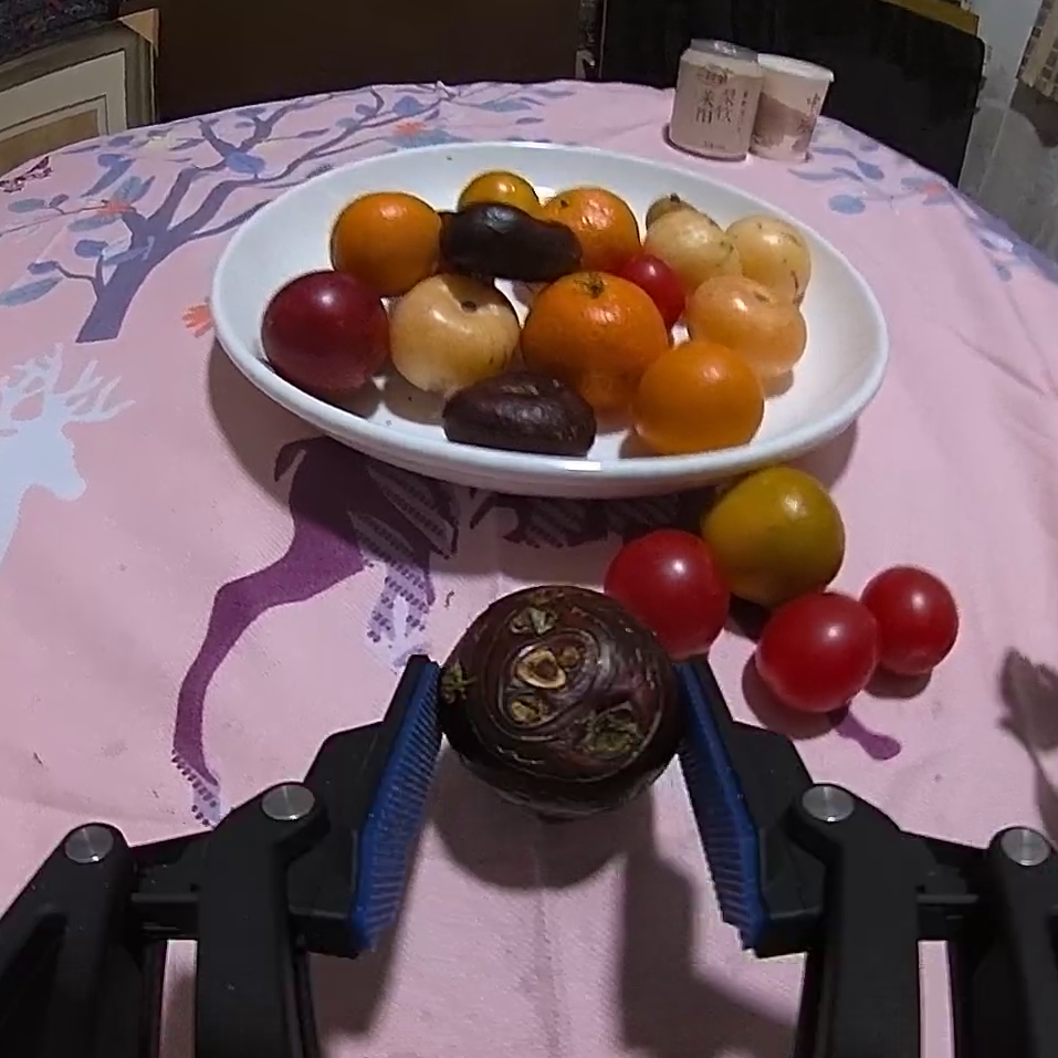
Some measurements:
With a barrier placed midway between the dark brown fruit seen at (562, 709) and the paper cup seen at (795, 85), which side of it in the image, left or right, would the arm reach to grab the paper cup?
right
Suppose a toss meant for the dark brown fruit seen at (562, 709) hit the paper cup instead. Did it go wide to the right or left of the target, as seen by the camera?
right
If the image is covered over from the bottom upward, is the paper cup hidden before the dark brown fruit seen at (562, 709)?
no
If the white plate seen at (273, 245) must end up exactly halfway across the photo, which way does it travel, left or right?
right
